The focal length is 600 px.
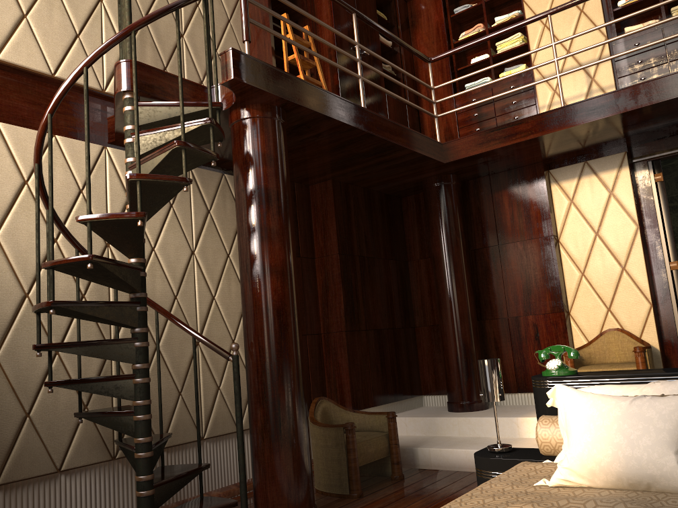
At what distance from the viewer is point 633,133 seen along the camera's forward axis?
4.31 metres

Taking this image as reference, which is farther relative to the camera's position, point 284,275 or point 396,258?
point 396,258

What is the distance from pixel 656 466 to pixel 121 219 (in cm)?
210

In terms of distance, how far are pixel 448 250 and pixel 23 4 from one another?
3.35 meters

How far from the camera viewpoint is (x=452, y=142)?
4.61 metres

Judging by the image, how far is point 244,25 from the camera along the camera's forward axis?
3097mm

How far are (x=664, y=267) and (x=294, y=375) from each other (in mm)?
3032

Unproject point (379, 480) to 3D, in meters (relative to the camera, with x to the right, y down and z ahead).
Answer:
(0.26, 1.46, 3.85)

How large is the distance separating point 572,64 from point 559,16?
0.44 metres

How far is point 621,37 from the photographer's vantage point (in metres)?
3.94

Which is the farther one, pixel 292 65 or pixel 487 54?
pixel 487 54

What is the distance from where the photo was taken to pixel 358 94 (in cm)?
496

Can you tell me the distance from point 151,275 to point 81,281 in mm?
446

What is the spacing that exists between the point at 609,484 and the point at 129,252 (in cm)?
218

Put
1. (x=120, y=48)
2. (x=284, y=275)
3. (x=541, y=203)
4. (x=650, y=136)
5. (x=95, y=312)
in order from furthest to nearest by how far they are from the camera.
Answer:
1. (x=541, y=203)
2. (x=650, y=136)
3. (x=120, y=48)
4. (x=284, y=275)
5. (x=95, y=312)

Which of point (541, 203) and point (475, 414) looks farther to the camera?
point (541, 203)

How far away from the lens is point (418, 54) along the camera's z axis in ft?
15.3

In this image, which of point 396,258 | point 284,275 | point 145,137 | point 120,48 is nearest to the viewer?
point 145,137

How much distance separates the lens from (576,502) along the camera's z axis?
64.0 inches

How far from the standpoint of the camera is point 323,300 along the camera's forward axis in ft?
15.6

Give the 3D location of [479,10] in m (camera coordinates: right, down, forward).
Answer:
(1.32, -2.30, 5.62)

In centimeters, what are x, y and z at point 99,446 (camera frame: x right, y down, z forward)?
(-126, 102, 316)

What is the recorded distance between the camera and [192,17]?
4.21 meters
